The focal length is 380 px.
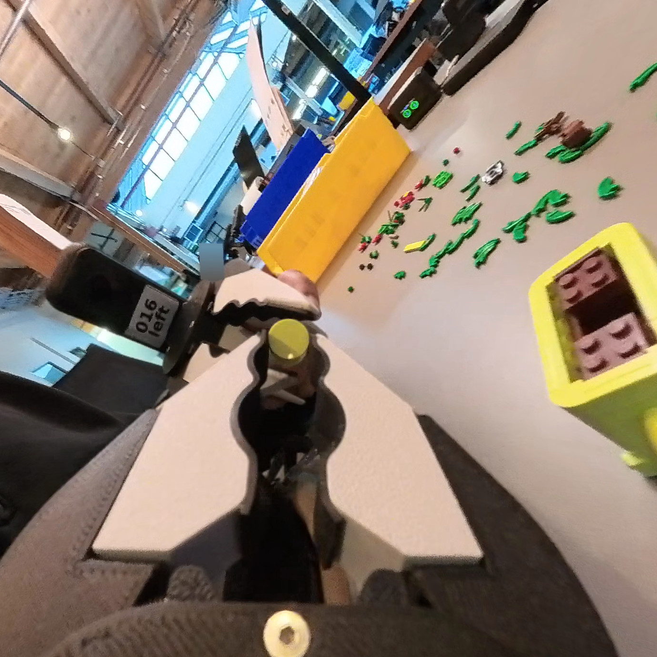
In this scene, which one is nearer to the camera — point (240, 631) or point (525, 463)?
point (240, 631)

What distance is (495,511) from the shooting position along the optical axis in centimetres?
7.1

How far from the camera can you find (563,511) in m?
0.135

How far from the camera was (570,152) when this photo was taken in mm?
281

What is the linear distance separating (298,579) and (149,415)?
0.591 feet

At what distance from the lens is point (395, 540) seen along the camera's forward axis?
6.3 centimetres

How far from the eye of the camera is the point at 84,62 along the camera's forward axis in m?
4.471

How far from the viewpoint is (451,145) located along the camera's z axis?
1.702ft

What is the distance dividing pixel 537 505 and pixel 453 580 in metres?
0.105

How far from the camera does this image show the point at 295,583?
207 millimetres

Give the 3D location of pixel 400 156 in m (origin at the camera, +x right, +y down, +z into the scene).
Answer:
(0.108, -0.270, 0.678)

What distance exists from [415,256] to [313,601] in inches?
11.92

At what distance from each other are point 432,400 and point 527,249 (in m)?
0.108

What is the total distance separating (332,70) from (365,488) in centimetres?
197.8

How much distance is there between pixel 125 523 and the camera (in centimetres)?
6.1

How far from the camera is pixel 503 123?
42.2 cm

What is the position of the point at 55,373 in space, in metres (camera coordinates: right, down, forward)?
(-3.100, 0.527, 3.981)

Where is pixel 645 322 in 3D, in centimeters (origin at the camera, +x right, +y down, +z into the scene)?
(8.3, 0.0, 11.3)
